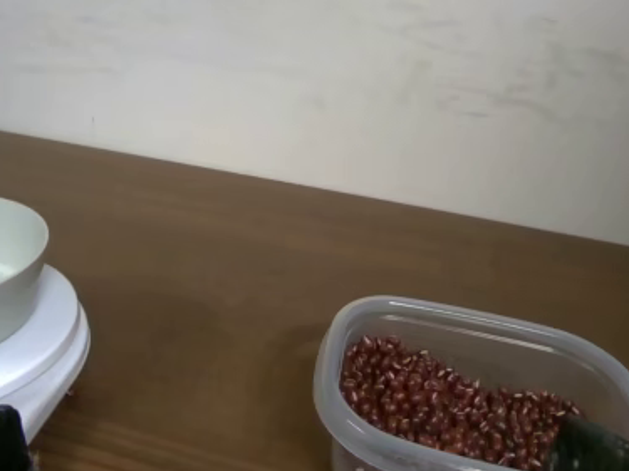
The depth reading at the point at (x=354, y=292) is 45.4 cm.
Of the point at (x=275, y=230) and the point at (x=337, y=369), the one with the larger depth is the point at (x=275, y=230).
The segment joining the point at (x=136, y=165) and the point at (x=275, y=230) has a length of 20.8 cm.
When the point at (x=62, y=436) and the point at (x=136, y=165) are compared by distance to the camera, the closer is the point at (x=62, y=436).
